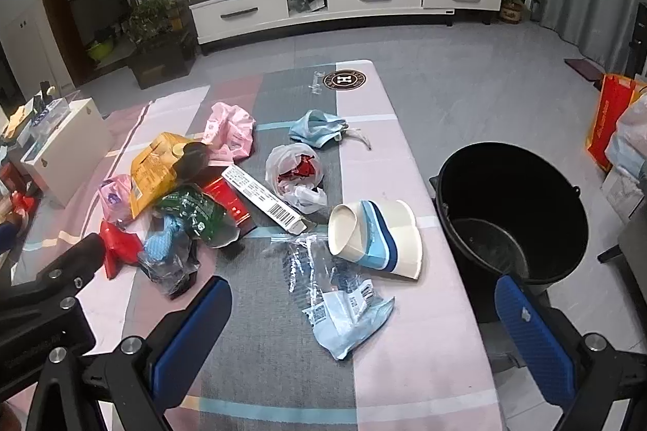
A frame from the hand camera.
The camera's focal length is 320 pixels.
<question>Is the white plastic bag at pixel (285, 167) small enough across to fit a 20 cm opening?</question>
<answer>yes</answer>
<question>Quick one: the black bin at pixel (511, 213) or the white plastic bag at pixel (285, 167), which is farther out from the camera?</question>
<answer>the black bin</answer>
